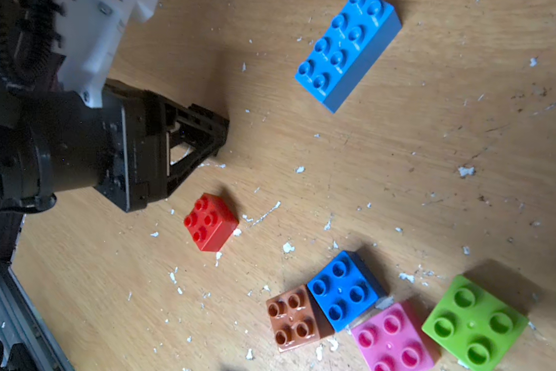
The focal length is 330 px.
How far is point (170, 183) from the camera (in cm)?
23.1
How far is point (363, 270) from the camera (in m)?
0.191
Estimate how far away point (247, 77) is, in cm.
27.7
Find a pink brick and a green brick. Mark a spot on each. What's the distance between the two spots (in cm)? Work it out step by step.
Pink brick: pixel (398, 350), depth ≈ 16.8 cm
Green brick: pixel (471, 323), depth ≈ 15.2 cm
Difference in the image plane ≈ 3.2 cm
Depth difference = 16.8 - 15.2 = 1.6 cm
Distance = √(difference in the image plane² + depth difference²) = √(3.2² + 1.6²) = 3.6 cm
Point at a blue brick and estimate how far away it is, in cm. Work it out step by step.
Pixel: (365, 26)
Opposite edges: (327, 31), (370, 65)
Size in the image = √((370 - 327)² + (65 - 31)²) = 55 px
Actual size ≈ 3.5 cm
Distance from the camera = focal length × actual size / size in the image = 330 × 3.5 / 55 = 21.0 cm
